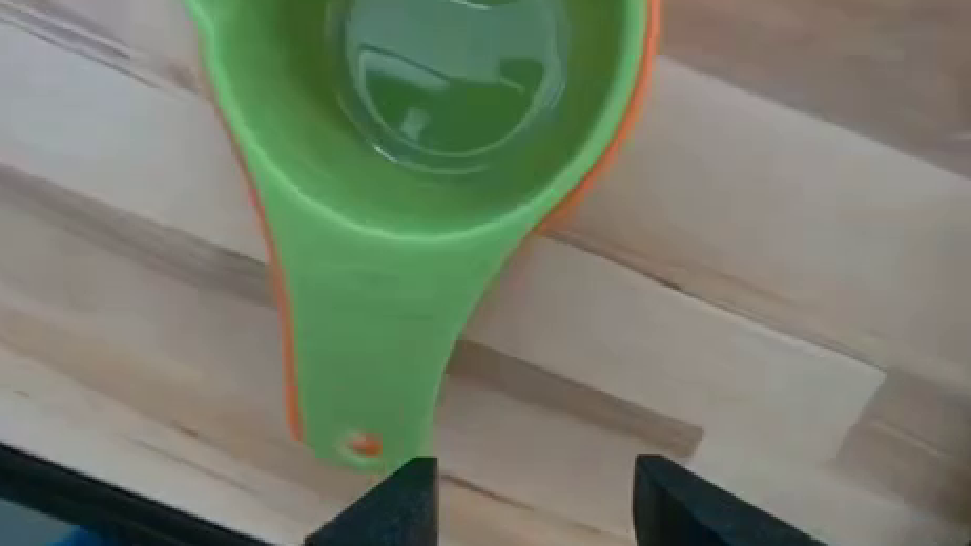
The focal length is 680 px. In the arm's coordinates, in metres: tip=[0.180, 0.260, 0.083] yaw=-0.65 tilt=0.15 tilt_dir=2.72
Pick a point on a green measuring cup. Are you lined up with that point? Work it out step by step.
Green measuring cup: pixel (427, 103)
Spot straight below the gripper: (565, 308)
Offset right in the picture ≈ -0.038 m
Offset up in the picture ≈ 0.054 m
Picture right, in the arm's axes = (cos(yaw), sin(yaw)) = (cos(-0.65), sin(-0.65)) = (0.796, -0.605)
Picture up, in the arm's axes = (-sin(yaw), cos(yaw)) = (0.605, 0.796)
Move = offset right × picture right + offset up × picture up = -0.038 × (0.796, -0.605) + 0.054 × (0.605, 0.796) = (0.002, 0.066) m
New position = tip + move = (0.180, 0.260) + (0.002, 0.066) = (0.182, 0.326) m
Length of the move = √(0.002² + 0.066²) = 0.066 m
Lined up (within 0.02 m)? 0.066 ≥ 0.02, so no
